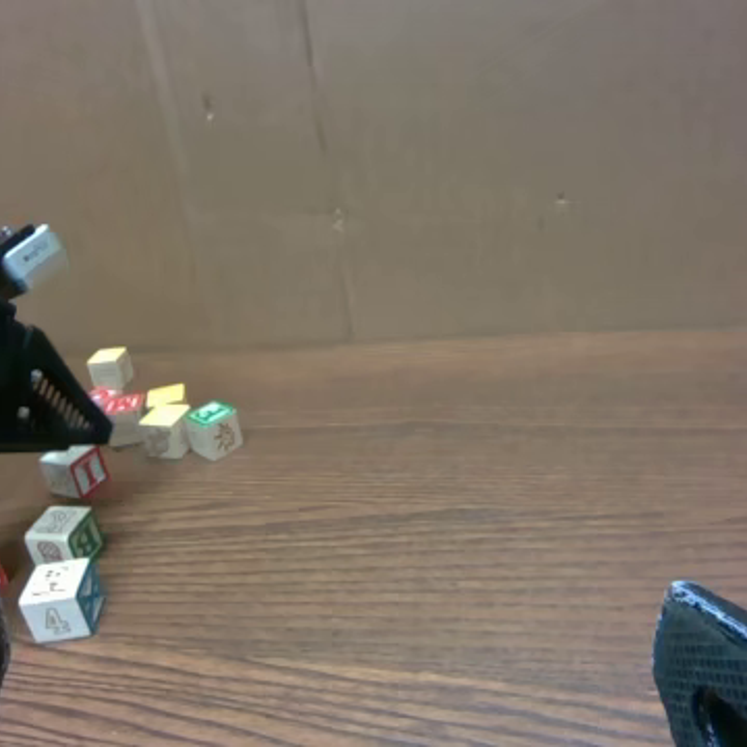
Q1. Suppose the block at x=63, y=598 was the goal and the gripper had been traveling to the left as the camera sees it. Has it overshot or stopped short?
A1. stopped short

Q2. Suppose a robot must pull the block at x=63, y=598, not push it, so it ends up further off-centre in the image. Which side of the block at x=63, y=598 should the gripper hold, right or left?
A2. left

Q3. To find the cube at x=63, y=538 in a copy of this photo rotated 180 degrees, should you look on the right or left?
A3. right

